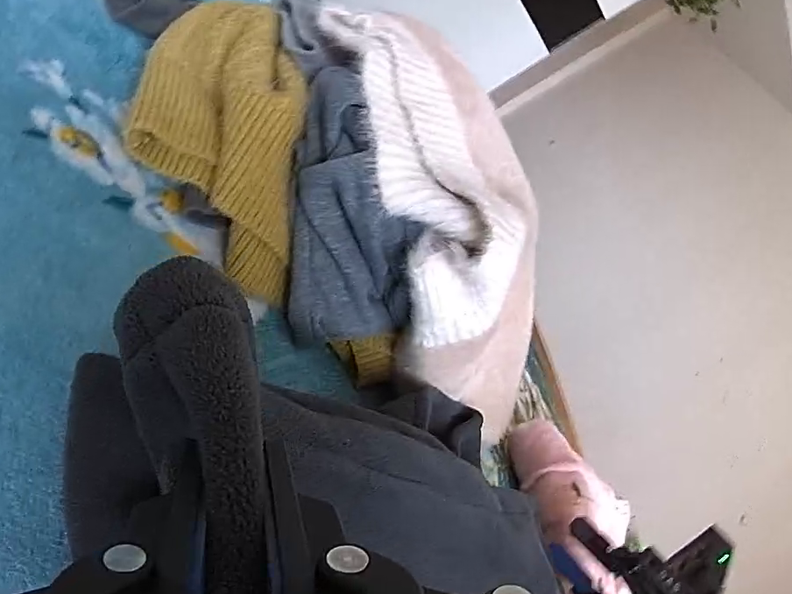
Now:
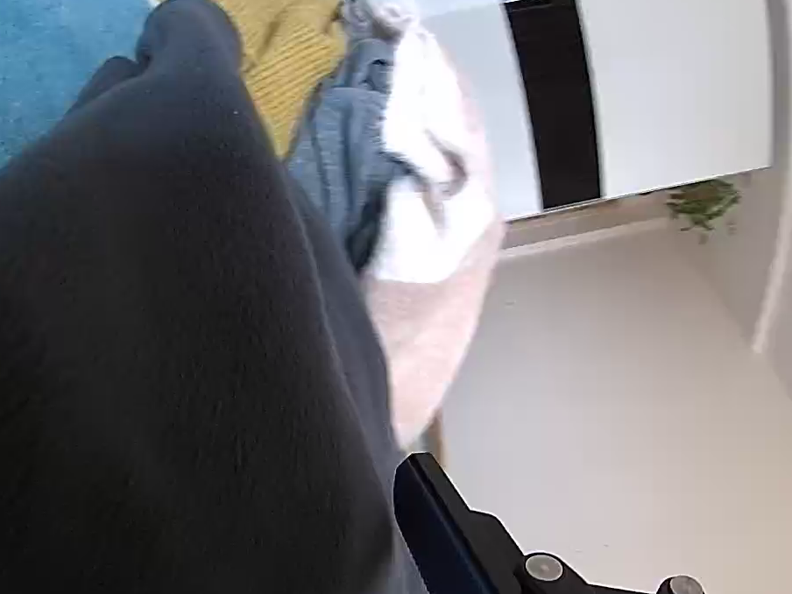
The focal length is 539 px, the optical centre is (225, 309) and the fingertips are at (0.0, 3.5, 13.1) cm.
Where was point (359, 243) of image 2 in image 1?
[395, 306]
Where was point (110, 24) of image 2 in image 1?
[47, 254]
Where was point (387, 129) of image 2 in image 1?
[386, 193]
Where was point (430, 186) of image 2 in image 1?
[451, 242]
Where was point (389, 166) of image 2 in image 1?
[400, 226]
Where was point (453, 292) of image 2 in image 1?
[504, 323]
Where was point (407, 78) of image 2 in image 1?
[387, 112]
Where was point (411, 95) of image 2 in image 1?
[397, 131]
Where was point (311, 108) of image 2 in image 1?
[296, 187]
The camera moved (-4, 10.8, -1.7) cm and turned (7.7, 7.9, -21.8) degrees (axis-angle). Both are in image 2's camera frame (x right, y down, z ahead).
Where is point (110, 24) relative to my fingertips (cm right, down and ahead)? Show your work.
In image 1: (47, 254)
Lens distortion: too large to triangulate
Depth by eye ≈ 22.0 cm
Right of the camera ≈ -5.3 cm
Down from the camera ≈ -13.1 cm
Offset = (right, down, depth) - fingertips = (-5.3, -13.1, 22.0) - (0.0, 3.5, 13.1) = (-5.3, -16.6, 8.9) cm
Between the fingers? no
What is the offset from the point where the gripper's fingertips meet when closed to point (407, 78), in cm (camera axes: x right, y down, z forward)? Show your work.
In image 1: (387, 112)
Lens distortion: too large to triangulate
Depth by eye ≈ 29.8 cm
Right of the camera ≈ 11.3 cm
Down from the camera ≈ -14.3 cm
Offset = (right, down, depth) - fingertips = (11.3, -14.3, 29.8) - (0.0, 3.5, 13.1) = (11.3, -17.8, 16.7) cm
Between the fingers? no
